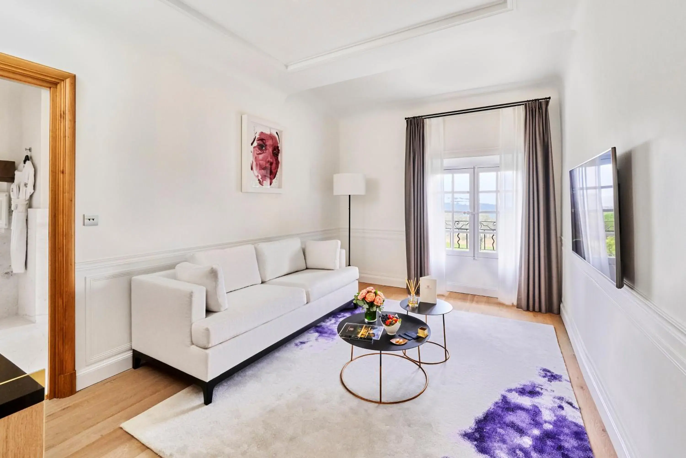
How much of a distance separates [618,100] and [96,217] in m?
3.40

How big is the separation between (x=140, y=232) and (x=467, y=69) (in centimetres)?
368

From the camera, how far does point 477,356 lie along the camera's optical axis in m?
2.84

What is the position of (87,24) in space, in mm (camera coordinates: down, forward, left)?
(-1484, 2412, 1852)

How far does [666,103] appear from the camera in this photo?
1225 mm

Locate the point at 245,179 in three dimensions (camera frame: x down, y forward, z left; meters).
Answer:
(-0.55, 3.73, 1.10)

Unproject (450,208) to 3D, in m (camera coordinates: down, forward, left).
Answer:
(-0.30, 4.91, -1.59)

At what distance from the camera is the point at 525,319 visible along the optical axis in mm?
3801

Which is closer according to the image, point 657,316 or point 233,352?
point 657,316

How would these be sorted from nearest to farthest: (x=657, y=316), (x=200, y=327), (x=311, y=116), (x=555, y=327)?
1. (x=657, y=316)
2. (x=200, y=327)
3. (x=555, y=327)
4. (x=311, y=116)

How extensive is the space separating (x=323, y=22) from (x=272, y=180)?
1910 mm

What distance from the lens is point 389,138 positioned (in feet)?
17.0

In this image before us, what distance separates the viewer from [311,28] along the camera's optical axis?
2859 mm

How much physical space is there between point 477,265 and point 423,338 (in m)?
2.82

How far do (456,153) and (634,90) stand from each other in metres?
3.21

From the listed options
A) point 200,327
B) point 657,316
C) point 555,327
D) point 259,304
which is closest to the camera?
point 657,316

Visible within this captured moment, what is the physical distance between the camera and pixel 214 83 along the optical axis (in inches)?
133

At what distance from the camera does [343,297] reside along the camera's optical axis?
3.87 metres

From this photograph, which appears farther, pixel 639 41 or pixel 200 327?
pixel 200 327

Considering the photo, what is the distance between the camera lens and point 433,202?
4738 mm

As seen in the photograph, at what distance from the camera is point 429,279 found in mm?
2990

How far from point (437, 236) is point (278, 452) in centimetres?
363

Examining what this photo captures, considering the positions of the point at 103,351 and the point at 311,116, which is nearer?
the point at 103,351
